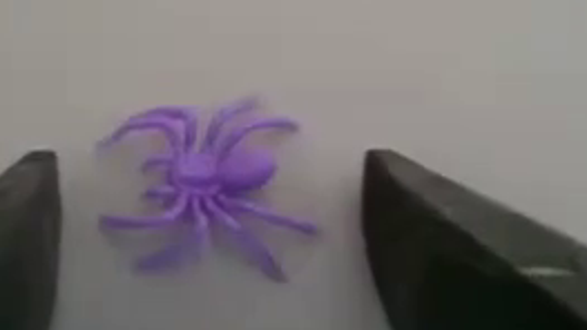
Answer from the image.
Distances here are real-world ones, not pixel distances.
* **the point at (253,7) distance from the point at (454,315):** 2.5 in
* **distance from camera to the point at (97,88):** 4.5 in
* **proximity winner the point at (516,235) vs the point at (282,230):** the point at (516,235)
